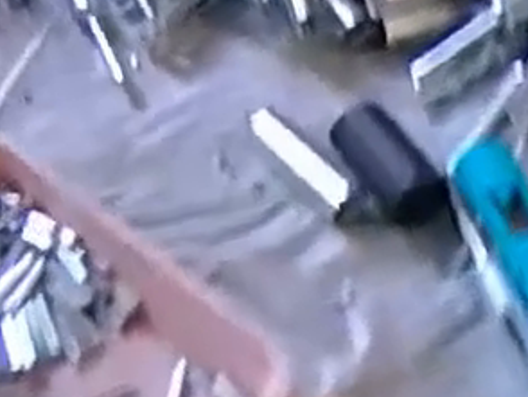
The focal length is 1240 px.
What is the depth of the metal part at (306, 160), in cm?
63.0
